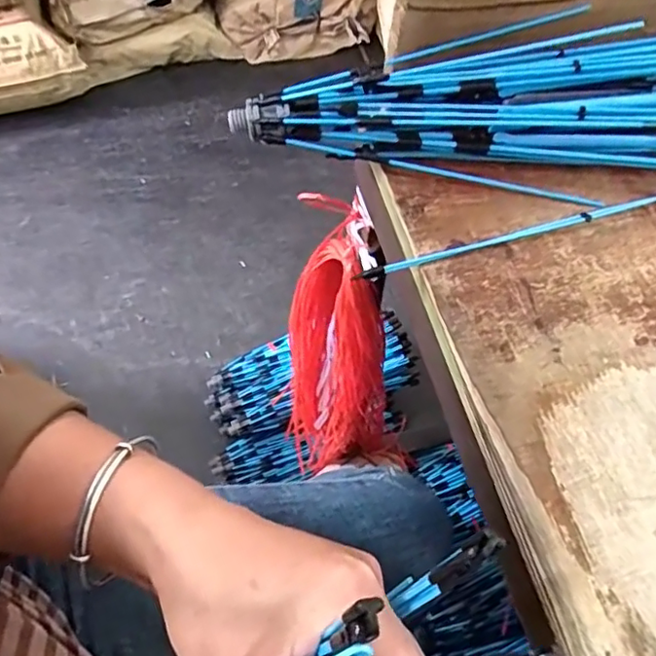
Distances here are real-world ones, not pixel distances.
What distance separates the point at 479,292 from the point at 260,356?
749 mm

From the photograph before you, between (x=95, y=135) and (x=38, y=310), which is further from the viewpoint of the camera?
(x=95, y=135)

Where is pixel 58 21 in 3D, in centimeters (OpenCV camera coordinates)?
(-72.7, -82.7, 160.5)

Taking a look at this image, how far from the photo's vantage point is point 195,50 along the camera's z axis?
1.759 m

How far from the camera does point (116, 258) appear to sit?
4.464 ft

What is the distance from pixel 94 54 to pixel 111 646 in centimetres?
175.0

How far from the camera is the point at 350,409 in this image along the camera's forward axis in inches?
25.14

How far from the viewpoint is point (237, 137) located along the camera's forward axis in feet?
5.082

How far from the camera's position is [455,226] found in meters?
0.344

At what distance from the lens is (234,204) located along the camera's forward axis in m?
1.456

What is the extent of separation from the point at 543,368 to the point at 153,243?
1.230m

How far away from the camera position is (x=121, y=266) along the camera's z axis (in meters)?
1.348

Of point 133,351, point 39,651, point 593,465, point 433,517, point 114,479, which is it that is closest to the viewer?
point 114,479

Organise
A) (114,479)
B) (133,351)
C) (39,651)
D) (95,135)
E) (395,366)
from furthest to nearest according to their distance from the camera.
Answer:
(95,135)
(133,351)
(395,366)
(39,651)
(114,479)

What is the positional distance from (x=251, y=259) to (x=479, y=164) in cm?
103.8

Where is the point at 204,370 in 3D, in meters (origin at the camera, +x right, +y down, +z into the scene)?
(-0.249, 0.086, 1.193)

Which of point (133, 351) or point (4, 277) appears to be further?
point (4, 277)

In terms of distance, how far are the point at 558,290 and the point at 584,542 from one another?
0.135 m

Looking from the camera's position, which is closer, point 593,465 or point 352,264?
point 593,465

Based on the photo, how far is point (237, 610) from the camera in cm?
19.8

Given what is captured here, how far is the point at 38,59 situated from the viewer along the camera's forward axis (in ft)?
4.975

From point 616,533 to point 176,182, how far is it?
4.701ft

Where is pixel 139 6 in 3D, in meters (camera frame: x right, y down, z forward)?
(-0.509, -0.870, 1.603)
